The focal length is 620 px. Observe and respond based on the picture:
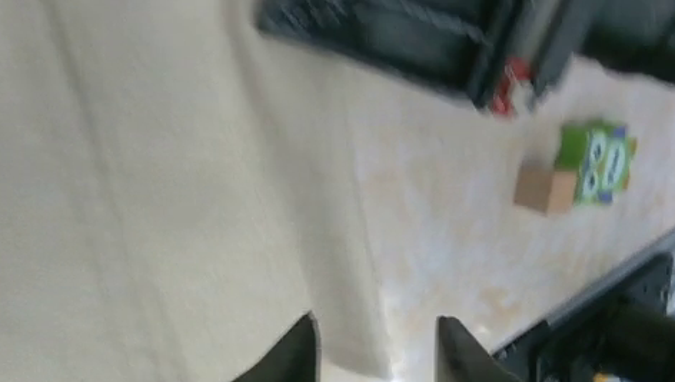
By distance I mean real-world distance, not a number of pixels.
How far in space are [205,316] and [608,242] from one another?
13.16 inches

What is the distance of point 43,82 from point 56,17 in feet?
0.065

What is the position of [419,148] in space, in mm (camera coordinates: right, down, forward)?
(41, -21, 309)

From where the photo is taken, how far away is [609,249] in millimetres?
466

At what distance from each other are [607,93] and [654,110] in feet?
0.246

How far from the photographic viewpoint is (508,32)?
0.207m

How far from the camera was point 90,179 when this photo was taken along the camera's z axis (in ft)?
0.704

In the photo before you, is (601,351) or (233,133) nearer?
(233,133)

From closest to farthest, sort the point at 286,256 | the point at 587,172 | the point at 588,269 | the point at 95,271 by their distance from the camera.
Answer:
the point at 95,271
the point at 286,256
the point at 587,172
the point at 588,269

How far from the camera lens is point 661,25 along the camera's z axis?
0.685ft

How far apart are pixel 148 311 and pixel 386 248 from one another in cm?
12.4

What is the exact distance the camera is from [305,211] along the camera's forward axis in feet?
0.899

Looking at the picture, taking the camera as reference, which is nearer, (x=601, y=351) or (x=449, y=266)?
(x=449, y=266)

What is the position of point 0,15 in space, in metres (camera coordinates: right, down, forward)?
(-0.097, -0.050, 0.189)

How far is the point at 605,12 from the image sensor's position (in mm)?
207

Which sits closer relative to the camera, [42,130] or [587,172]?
[42,130]

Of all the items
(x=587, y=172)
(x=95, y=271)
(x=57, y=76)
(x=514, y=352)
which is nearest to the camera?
(x=57, y=76)

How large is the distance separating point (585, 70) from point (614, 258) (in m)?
0.170

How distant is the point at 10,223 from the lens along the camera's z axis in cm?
20.2

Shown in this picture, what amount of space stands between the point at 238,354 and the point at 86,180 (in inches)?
3.99

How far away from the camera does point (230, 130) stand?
0.243 meters

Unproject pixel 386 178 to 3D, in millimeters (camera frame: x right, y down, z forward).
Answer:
(24, -6, 300)

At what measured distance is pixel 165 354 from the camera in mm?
247
